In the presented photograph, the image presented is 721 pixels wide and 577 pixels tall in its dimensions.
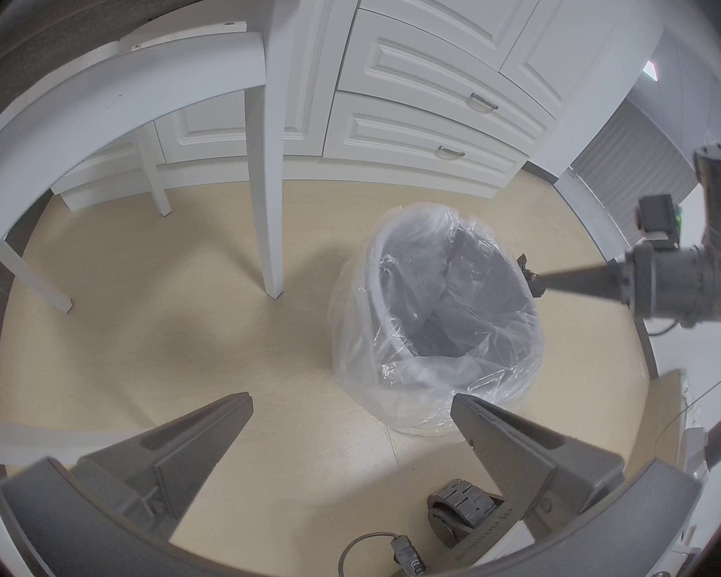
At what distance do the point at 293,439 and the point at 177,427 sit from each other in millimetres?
319

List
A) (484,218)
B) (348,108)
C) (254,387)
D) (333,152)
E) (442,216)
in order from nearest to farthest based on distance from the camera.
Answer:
(442,216) → (254,387) → (348,108) → (333,152) → (484,218)

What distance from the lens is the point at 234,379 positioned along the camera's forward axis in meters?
0.316

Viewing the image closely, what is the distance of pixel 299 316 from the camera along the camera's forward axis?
1.317 feet

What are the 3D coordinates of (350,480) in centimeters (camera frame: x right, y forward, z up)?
(-1.2, 28.6, -31.1)

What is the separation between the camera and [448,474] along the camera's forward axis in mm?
324

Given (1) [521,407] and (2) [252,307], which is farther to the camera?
(1) [521,407]

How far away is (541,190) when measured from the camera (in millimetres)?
1381

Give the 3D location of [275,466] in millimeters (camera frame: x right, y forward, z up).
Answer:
(-128, 268, -275)

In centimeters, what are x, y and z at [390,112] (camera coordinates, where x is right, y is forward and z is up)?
(7.9, 45.7, 43.4)

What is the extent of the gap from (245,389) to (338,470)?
202 millimetres

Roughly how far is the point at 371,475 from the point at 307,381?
195 mm

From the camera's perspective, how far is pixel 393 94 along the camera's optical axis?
41.1 centimetres

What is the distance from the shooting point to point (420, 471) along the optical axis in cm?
31.8

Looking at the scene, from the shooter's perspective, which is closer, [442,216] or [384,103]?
[442,216]

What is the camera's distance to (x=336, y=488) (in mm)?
274

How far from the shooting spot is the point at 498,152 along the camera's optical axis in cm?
62.9

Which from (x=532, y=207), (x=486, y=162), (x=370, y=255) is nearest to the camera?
(x=370, y=255)

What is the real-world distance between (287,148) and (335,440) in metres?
0.637

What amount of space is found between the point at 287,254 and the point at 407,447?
45.0 centimetres

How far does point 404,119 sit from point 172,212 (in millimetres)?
633

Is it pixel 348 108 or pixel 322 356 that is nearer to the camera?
pixel 322 356

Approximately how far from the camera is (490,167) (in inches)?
27.47
